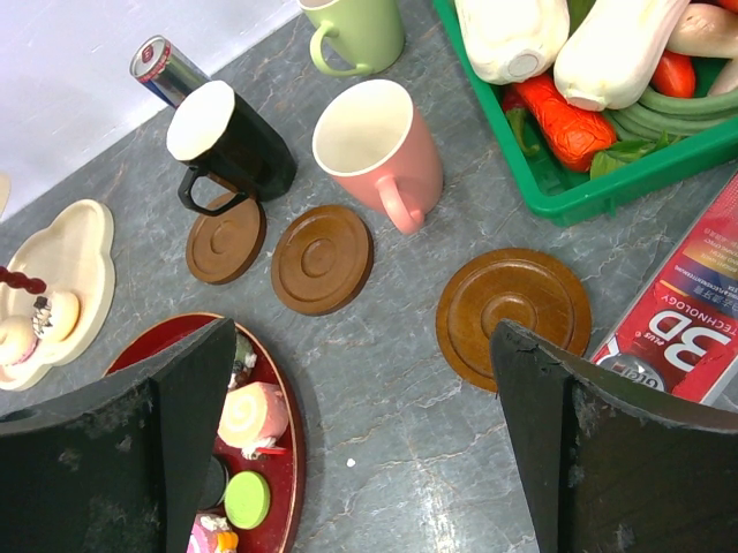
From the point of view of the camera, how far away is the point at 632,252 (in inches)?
12.25

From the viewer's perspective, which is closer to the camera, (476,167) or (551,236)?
(551,236)

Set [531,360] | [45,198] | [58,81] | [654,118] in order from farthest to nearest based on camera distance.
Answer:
[45,198] → [58,81] → [654,118] → [531,360]

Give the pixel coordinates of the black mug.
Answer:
(225,138)

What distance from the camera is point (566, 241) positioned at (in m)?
0.335

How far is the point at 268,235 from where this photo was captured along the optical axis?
0.483 m

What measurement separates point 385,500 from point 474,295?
168 mm

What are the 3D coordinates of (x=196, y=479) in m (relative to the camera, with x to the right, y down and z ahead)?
(-0.044, 0.053, 0.117)

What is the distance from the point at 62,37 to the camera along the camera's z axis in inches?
23.31

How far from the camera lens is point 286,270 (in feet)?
1.452

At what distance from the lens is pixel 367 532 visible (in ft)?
1.095

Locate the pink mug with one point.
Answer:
(375, 151)

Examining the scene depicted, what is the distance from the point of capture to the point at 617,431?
7.6cm

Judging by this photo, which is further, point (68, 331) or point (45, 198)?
point (45, 198)

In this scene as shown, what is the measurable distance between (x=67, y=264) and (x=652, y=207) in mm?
705

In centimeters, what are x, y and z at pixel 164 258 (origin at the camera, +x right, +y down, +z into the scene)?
(-25.0, -2.4, 55.5)

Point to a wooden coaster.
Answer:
(513, 317)

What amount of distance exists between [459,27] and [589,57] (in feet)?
0.410

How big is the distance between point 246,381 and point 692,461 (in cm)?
39.8

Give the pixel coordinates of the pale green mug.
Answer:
[352,28]

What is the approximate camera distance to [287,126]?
0.528 meters
